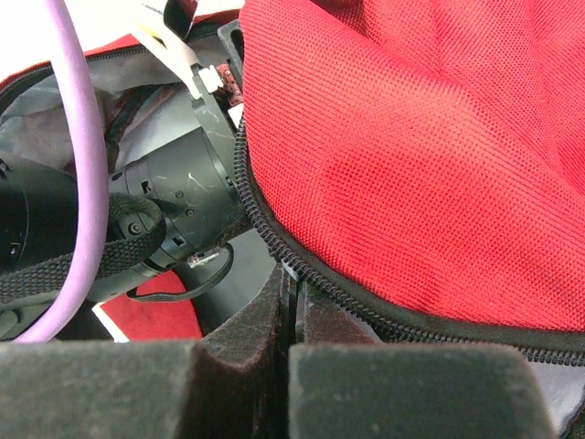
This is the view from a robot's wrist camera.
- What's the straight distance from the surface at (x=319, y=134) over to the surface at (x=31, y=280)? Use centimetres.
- 10.3 centimetres
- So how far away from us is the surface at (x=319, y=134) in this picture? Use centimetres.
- 11.5 centimetres
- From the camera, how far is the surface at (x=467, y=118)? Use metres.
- 0.103 metres
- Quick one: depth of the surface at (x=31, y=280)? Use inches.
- 5.2 inches
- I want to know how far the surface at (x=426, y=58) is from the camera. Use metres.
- 0.135 metres
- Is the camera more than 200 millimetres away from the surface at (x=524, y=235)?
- no
